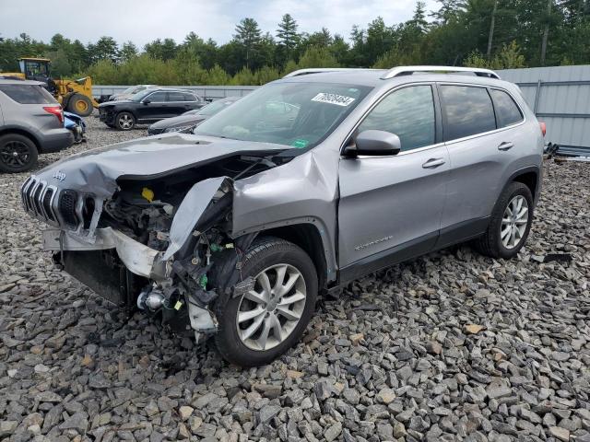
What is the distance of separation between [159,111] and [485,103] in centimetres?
1649

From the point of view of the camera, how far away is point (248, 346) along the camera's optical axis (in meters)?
2.95

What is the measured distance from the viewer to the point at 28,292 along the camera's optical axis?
4145 millimetres

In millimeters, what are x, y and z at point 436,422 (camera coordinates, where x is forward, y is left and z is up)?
(2691, -762, -1085)

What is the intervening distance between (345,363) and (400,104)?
1927 mm

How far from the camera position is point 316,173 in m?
3.12

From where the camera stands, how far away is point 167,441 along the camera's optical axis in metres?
2.53

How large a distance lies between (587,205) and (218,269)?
21.0 ft

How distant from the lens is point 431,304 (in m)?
4.02

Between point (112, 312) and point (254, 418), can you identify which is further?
point (112, 312)

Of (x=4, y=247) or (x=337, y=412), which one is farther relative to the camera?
(x=4, y=247)

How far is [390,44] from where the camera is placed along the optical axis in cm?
5691

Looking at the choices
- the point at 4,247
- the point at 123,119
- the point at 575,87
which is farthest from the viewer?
the point at 123,119

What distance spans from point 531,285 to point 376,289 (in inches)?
55.2

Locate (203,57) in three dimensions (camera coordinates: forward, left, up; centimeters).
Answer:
(6944, 1275, 2274)

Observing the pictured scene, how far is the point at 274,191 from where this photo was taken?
2850 millimetres

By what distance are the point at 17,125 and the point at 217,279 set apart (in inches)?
341

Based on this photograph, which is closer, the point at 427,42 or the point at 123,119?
the point at 123,119

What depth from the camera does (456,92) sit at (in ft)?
14.0

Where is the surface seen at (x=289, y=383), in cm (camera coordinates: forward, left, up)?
(296, 4, -97)

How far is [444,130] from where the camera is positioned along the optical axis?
13.2 ft

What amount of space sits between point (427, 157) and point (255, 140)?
1.31 metres

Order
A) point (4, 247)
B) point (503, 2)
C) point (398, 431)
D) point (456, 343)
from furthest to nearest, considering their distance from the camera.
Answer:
point (503, 2), point (4, 247), point (456, 343), point (398, 431)
